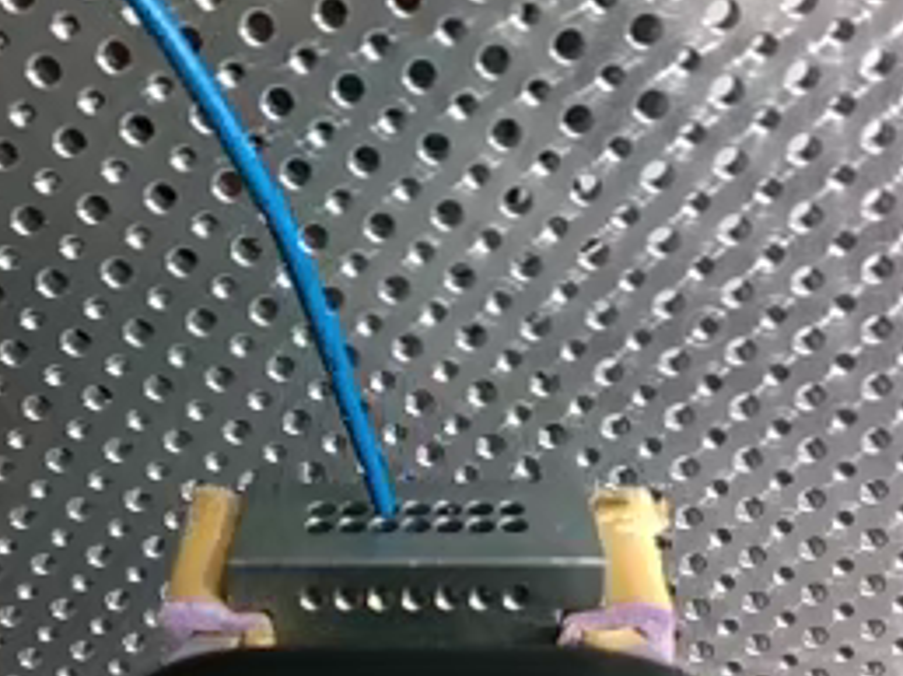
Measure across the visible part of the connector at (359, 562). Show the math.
Real span ≈ 4.0 cm
Edge pixels: (225, 562), (603, 562)
Apparent span = 603 - 225 = 378 px
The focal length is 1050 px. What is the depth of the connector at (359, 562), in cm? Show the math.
Distance = focal length * real span / apparent span = 1050 * 4.0 / 378 = 11.1 cm
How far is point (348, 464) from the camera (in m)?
0.346
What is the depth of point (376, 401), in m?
0.334
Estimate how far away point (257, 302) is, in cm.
32.0
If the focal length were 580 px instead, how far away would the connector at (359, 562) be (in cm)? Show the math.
Distance = focal length * real span / apparent span = 580 * 4.0 / 378 = 6.1 cm
